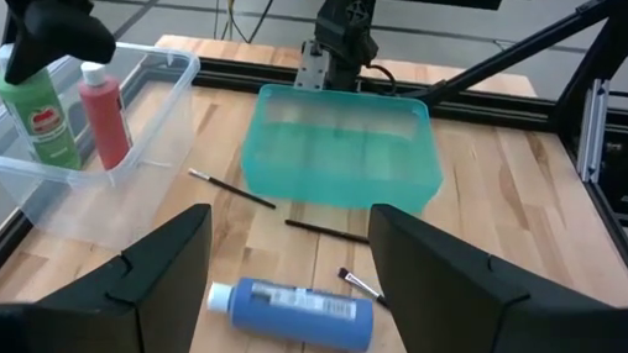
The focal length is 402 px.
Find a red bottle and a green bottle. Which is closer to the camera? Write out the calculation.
Red bottle: at (103, 117), depth ~ 49.5 cm
Green bottle: at (41, 112), depth ~ 41.0 cm
Compare the depths: 41.0 < 49.5
Closer to the camera: green bottle
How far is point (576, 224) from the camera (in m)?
0.517
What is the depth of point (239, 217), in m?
0.523
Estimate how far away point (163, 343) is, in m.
0.069
